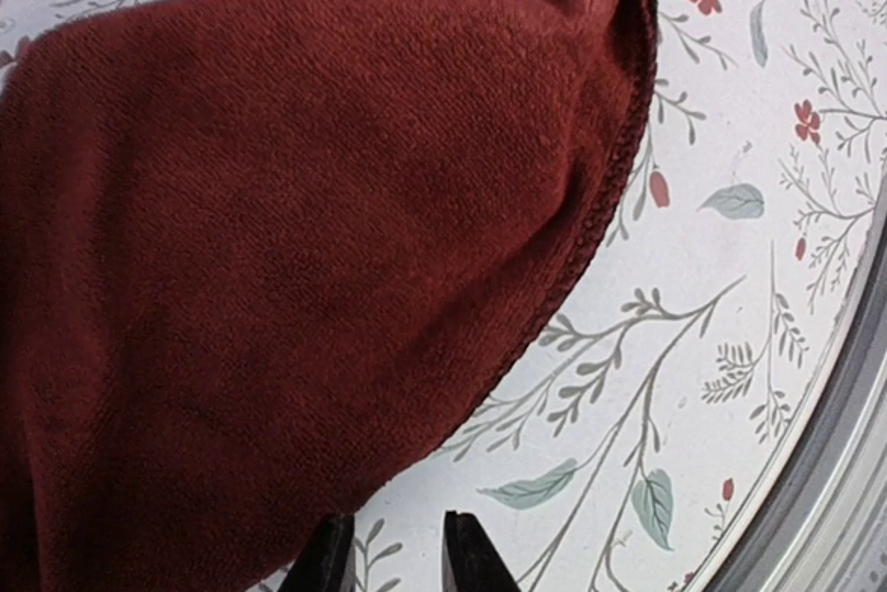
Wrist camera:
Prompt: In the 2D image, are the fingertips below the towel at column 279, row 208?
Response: yes

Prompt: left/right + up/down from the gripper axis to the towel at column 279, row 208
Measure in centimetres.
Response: 2.5 to the left, 5.4 up

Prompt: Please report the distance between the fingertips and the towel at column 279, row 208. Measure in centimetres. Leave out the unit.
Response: 7.1

